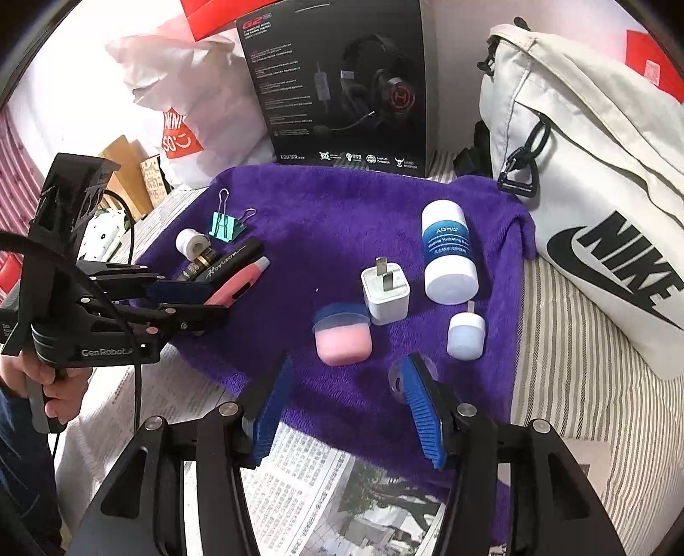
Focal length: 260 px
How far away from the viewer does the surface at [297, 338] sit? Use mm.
around 176 millimetres

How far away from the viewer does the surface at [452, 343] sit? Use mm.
around 142 millimetres

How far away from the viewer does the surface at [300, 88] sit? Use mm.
around 244 millimetres

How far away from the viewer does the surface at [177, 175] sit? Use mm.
around 343 millimetres

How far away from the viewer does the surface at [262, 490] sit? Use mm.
around 116 millimetres

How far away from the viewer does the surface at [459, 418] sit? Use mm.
around 68 millimetres

